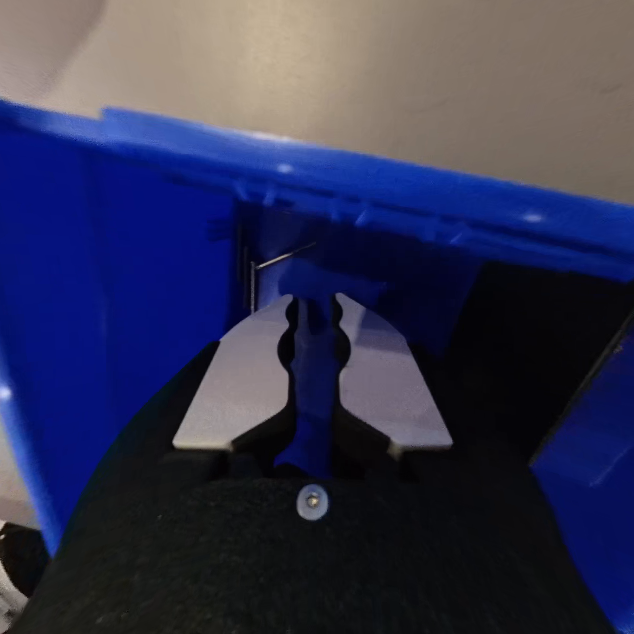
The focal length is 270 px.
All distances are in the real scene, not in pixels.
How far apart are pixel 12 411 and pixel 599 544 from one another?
0.30 m

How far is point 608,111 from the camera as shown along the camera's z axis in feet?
0.36

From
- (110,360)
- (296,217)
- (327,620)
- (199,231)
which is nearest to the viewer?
(327,620)

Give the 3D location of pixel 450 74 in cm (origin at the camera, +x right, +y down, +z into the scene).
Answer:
(5.5, -10.0, 11.0)

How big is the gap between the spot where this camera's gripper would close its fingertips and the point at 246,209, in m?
0.06

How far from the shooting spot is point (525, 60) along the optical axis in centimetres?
10.6

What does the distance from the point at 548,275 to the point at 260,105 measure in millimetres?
136

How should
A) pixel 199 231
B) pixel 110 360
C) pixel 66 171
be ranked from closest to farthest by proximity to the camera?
1. pixel 66 171
2. pixel 110 360
3. pixel 199 231

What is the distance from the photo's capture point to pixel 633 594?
151 mm

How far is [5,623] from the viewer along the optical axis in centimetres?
52.3

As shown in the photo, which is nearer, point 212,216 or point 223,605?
point 223,605

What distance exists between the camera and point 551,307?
3.33 inches

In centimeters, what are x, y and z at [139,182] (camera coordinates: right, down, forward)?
(-5.2, -3.9, 7.8)

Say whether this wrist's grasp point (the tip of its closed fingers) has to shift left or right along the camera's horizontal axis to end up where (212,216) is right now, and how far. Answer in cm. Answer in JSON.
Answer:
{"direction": "left", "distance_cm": 4.5}

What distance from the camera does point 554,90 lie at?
0.354 feet

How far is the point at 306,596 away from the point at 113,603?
2.8 centimetres

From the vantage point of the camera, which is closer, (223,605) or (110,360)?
(223,605)

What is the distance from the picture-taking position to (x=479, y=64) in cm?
10.8

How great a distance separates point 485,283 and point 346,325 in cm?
7.3

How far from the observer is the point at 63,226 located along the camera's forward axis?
2.46 inches

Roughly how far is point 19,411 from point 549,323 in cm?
14.9

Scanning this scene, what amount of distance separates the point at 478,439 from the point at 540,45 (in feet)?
0.49

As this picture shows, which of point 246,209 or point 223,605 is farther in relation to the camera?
point 246,209

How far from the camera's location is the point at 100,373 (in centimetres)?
8.4

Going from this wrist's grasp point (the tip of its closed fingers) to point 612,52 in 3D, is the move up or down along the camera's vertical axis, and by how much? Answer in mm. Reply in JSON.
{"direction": "up", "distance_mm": 92}

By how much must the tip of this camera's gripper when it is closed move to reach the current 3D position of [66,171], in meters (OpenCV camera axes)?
(-0.055, -0.023, -0.083)

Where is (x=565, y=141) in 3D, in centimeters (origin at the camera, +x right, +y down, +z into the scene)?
(10.6, -7.5, 11.4)
